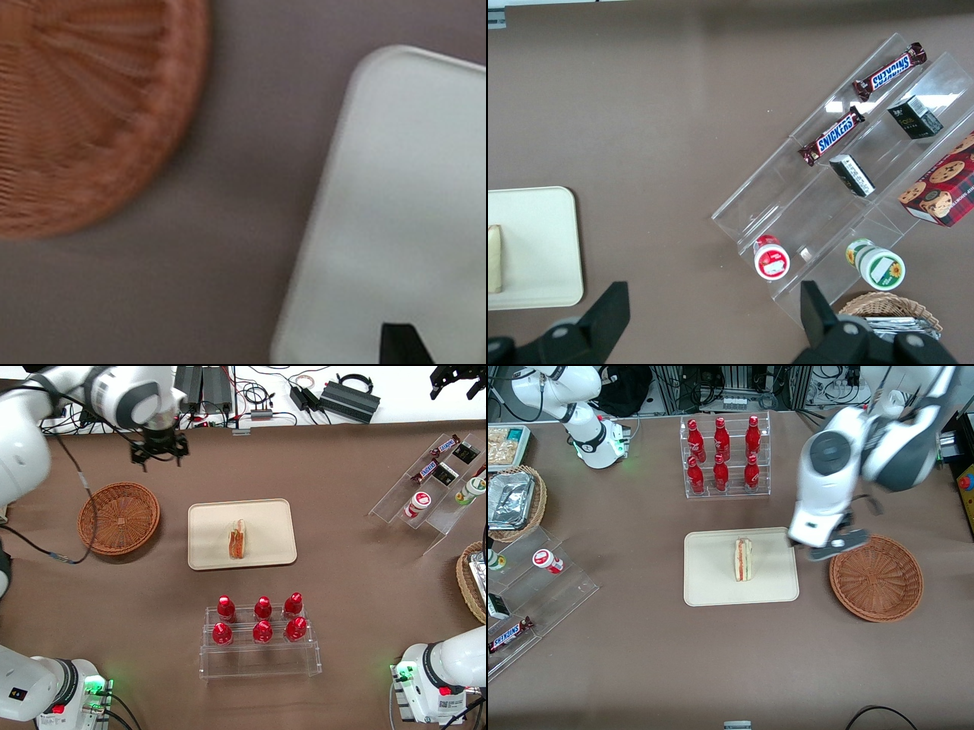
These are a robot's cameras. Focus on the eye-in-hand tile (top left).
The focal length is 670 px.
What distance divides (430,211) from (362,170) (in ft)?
0.177

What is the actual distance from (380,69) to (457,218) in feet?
0.380

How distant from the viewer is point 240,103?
468 millimetres

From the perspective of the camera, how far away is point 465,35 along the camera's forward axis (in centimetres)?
43.4

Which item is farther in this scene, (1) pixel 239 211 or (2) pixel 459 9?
(1) pixel 239 211

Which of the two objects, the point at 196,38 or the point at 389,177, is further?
the point at 389,177

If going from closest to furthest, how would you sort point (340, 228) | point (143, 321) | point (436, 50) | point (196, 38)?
point (196, 38)
point (436, 50)
point (340, 228)
point (143, 321)

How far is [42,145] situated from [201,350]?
19.5 cm

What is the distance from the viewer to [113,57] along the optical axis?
1.512ft

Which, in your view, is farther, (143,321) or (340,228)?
(143,321)

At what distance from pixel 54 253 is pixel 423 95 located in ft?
0.979

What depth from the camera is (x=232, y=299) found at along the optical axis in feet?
1.652

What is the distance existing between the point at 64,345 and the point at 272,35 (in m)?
0.292

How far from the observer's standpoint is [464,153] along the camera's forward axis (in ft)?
1.480

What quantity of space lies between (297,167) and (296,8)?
11.1cm

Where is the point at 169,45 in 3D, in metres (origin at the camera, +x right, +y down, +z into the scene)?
(-0.049, -0.091, 0.434)

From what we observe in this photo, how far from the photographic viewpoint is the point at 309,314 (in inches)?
19.49

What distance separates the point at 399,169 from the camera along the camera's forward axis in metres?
0.461

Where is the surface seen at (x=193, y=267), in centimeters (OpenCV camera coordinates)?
(-3.7, 6.2, 50.3)

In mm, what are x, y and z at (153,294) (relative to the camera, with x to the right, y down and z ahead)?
(-67, 84, 513)

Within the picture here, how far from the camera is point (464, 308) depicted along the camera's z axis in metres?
0.476

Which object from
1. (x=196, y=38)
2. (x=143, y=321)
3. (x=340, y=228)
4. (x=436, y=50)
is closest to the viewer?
(x=196, y=38)

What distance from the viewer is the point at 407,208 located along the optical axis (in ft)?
1.529
